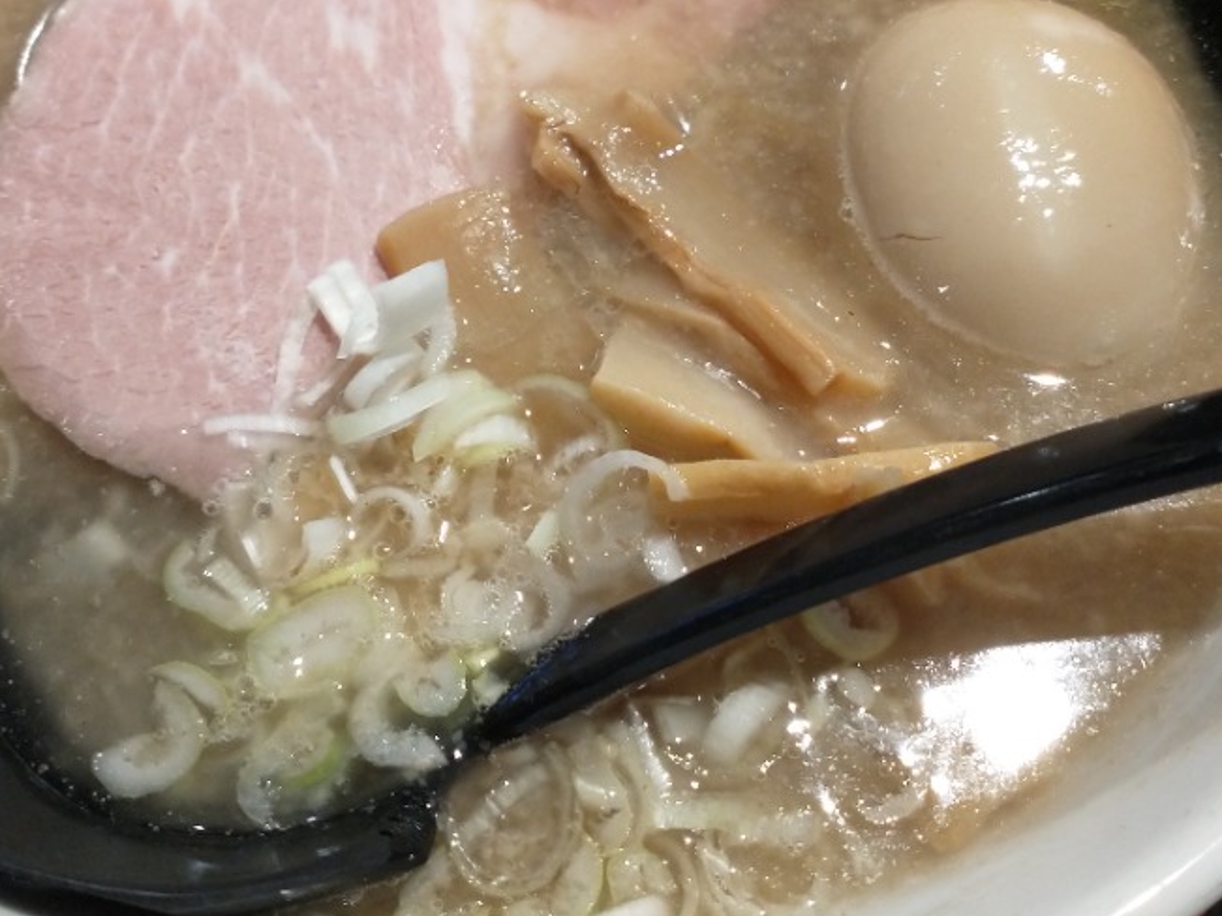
- For my depth test, please say which of the chashu pork slice and the white onion piece near [312, 642] is the farther object.
(A) the white onion piece
(B) the chashu pork slice
- (B)
- distance camera the spot at [517, 567]
(A) 9.2 inches
(B) 17.0 inches
- (A)
- distance from camera to the soft boiled egg near [1023, 175]?
(A) 39.7 inches
(B) 19.6 inches
(C) 9.7 inches
- (C)
- Is the spot at [648, 154] more distant from the camera than 4.6 inches?
(A) No
(B) Yes
- (B)
- Quick one: depth of the spot at [269, 791]?
(A) 18.1 inches
(B) 26.0 inches
(C) 8.7 inches
(D) 12.6 inches
- (C)
- Range to the spot at [152, 393]?
(A) 19.7 inches
(B) 9.9 inches
(C) 5.0 inches
- (B)
- The chashu pork slice near [323, 106] from the soft boiled egg near [1023, 175], distance?
(A) 15.6 inches
(B) 7.7 inches
(C) 31.5 inches
(D) 3.8 inches
- (D)
